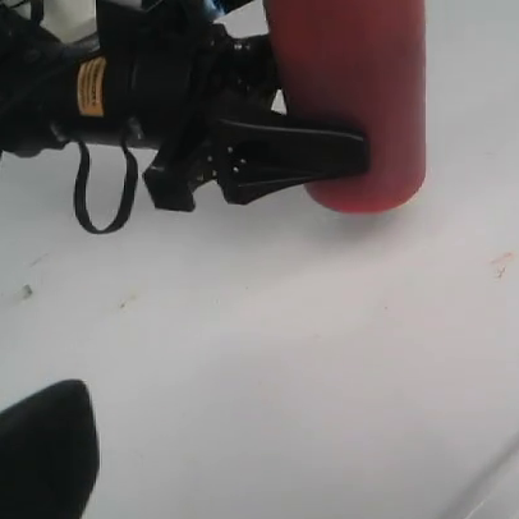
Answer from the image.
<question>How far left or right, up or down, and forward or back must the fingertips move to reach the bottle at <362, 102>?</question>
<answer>right 1.0 centimeters, then up 4.9 centimeters, then forward 19.8 centimeters</answer>
